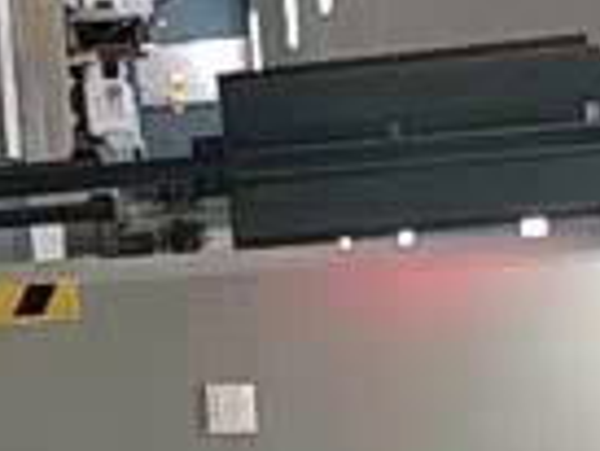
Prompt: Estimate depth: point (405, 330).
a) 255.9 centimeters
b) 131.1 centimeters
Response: a) 255.9 centimeters

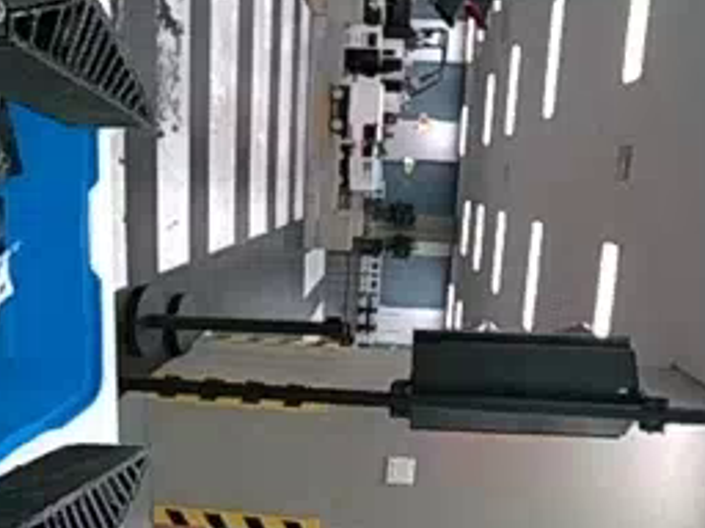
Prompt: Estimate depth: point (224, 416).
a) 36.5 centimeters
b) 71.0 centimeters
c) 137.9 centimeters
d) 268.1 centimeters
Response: d) 268.1 centimeters

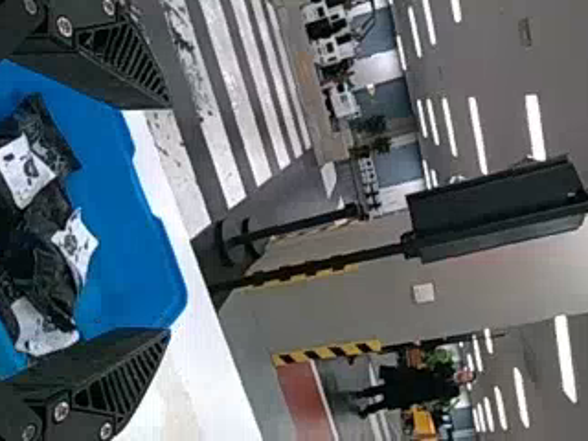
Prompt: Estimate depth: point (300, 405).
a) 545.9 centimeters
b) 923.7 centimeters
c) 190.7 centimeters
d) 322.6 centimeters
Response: d) 322.6 centimeters

